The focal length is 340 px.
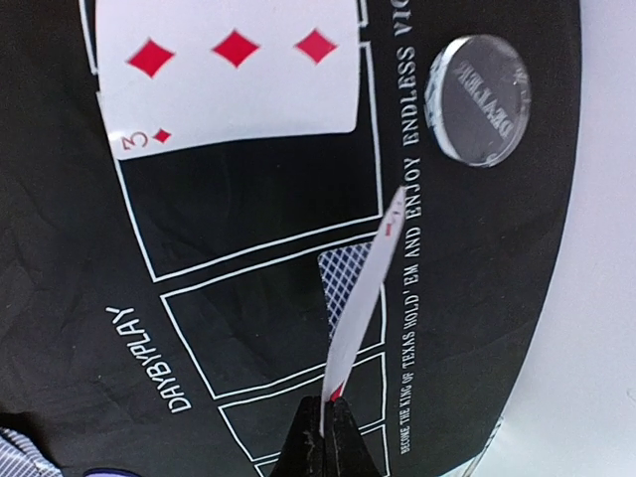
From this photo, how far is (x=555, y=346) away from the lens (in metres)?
0.24

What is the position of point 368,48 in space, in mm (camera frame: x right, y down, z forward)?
(18, -69, 110)

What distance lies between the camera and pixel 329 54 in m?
0.10

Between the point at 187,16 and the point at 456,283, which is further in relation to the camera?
the point at 456,283

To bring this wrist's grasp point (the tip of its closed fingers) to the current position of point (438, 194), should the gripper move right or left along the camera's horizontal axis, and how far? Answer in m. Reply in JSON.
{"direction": "right", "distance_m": 0.053}

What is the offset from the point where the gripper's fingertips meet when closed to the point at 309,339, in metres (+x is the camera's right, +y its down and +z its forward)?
(-0.006, -0.003, 0.064)

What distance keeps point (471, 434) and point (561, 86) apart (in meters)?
0.31

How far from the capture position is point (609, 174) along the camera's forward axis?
0.17 m

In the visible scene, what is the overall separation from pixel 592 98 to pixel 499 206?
115 mm

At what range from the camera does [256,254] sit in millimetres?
129

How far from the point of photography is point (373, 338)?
172mm

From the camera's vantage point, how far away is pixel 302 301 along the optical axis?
146 mm

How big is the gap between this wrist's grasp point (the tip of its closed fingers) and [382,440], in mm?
169

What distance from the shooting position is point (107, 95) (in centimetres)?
8.7

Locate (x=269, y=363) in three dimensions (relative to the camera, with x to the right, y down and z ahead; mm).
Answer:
(-24, 61, 155)

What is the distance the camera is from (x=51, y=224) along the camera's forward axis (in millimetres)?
95

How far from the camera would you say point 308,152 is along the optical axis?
0.393 feet

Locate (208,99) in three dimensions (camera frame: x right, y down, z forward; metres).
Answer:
(-0.036, -0.044, 0.100)

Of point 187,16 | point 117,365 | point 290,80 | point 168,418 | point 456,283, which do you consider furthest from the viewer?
point 456,283

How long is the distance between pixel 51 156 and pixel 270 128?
0.08 metres

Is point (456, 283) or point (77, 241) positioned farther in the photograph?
point (456, 283)

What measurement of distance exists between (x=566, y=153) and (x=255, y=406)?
24.1 centimetres

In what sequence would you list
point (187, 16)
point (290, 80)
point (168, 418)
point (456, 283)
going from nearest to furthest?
point (187, 16)
point (290, 80)
point (168, 418)
point (456, 283)

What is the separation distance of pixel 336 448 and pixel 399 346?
0.13m

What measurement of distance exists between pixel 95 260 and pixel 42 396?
3.62 inches

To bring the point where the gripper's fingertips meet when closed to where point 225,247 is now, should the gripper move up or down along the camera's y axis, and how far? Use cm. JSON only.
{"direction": "up", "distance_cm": 4.8}
